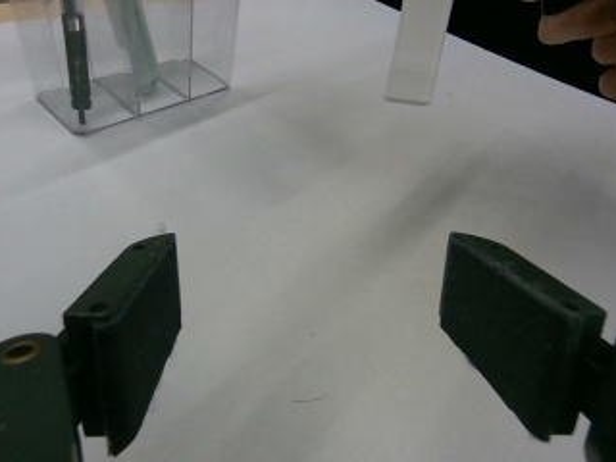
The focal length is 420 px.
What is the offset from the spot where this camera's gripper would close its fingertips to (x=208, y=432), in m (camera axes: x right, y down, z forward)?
(-0.038, 0.066, 0.033)

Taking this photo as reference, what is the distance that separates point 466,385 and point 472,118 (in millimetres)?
261

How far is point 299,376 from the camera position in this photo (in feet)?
0.56

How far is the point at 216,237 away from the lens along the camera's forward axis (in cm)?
21.1

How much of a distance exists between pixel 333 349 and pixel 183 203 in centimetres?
11.1

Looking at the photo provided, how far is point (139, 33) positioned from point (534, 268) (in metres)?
0.24

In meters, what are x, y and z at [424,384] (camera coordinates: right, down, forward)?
(0.049, 0.065, 0.180)

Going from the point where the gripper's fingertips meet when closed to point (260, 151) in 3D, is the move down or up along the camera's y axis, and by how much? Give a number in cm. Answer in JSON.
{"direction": "up", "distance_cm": 5.9}

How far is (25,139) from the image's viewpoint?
0.23 meters

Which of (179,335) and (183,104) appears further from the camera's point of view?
(183,104)

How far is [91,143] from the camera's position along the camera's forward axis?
242 mm

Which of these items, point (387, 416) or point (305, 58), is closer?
point (387, 416)

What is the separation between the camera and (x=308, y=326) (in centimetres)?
18.7

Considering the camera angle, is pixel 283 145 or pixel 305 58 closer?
pixel 283 145

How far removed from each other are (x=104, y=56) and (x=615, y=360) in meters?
0.25

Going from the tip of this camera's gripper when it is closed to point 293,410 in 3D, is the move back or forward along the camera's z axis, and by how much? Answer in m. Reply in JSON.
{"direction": "forward", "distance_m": 0.046}

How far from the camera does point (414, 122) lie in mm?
345

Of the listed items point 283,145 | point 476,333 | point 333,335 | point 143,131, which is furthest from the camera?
point 283,145

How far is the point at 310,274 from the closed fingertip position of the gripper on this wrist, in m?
0.10

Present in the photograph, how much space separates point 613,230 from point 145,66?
0.33 metres

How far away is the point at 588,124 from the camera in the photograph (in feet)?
1.36

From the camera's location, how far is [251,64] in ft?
1.18

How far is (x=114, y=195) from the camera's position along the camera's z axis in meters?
0.22

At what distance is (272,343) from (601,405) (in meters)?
0.13

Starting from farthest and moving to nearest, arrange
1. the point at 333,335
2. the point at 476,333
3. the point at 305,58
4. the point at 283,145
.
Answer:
1. the point at 305,58
2. the point at 283,145
3. the point at 333,335
4. the point at 476,333

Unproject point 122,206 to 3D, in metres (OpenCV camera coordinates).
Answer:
(-0.097, -0.013, 0.211)

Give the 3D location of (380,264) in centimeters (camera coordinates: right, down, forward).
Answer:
(3.8, 1.8, 22.4)
